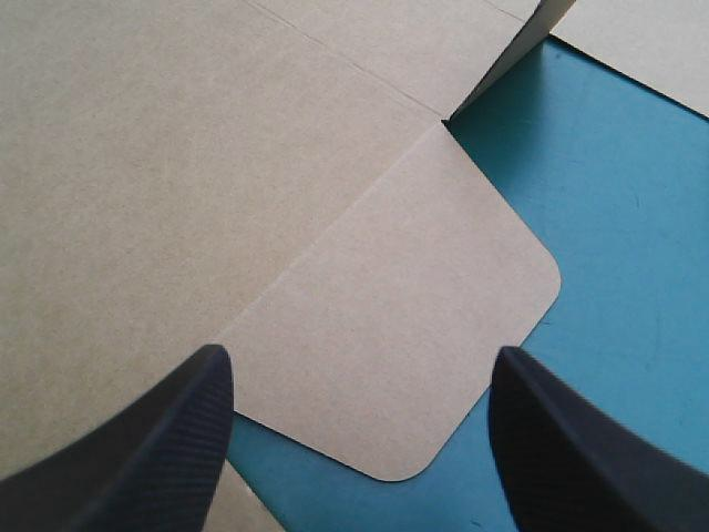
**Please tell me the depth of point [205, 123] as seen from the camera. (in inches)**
Somewhere near 11.2 in.

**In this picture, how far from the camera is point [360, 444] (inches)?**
Close to 8.4 in.

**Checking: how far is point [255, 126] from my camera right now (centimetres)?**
It's about 28.4 cm away.

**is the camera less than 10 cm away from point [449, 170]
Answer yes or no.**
no

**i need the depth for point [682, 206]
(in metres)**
Its depth is about 0.264 m.

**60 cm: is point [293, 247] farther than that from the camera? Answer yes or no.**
no

